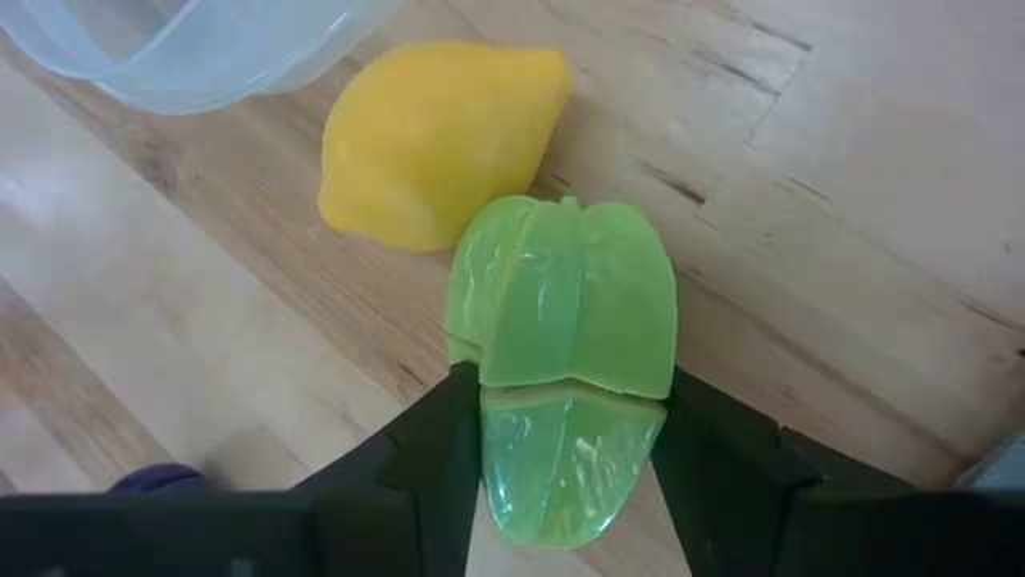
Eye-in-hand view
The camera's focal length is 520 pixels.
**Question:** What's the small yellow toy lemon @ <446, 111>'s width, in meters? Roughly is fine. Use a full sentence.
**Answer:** The true width of the small yellow toy lemon @ <446, 111> is 0.05m.

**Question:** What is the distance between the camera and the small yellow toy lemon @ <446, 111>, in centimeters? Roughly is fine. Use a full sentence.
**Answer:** Relative to the camera, the small yellow toy lemon @ <446, 111> sits at a depth of 10cm.

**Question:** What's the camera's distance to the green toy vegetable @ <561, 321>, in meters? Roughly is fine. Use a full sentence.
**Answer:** The green toy vegetable @ <561, 321> has a depth from the camera of 0.09m.

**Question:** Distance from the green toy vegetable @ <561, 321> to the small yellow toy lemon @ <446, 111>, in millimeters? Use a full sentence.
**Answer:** distance from the small yellow toy lemon @ <446, 111> to the green toy vegetable @ <561, 321> is roughly 47mm

